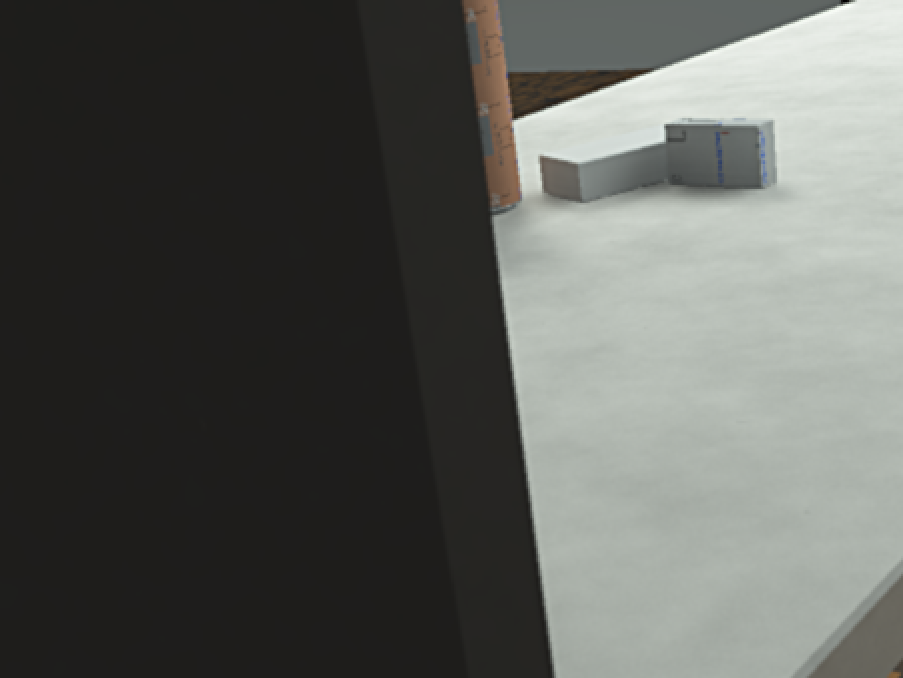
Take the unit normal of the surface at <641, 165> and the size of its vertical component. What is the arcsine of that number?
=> 0°
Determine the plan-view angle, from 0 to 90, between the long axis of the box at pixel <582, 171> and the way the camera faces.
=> 66°
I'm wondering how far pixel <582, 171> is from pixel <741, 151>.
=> 3.7 inches
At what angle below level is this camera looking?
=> 19°
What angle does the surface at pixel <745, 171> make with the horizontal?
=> 90°
